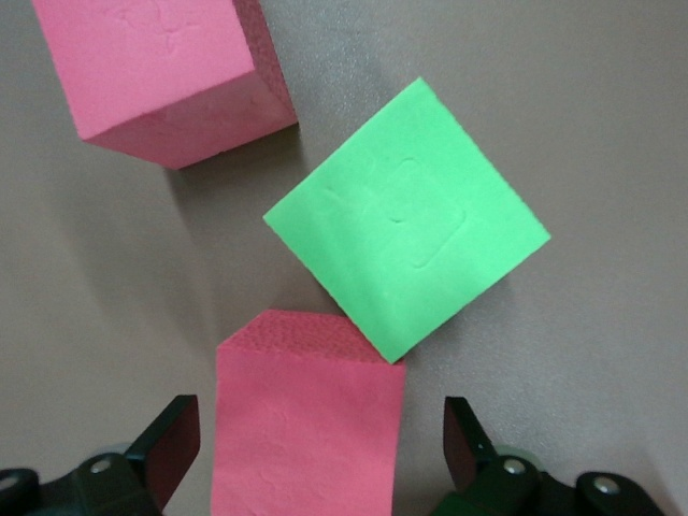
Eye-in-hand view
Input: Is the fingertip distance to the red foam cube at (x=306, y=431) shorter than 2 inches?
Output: Yes
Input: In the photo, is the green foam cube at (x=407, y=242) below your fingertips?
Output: No
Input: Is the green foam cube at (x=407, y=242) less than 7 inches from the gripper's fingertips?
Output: Yes
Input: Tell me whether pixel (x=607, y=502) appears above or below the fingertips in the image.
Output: Below
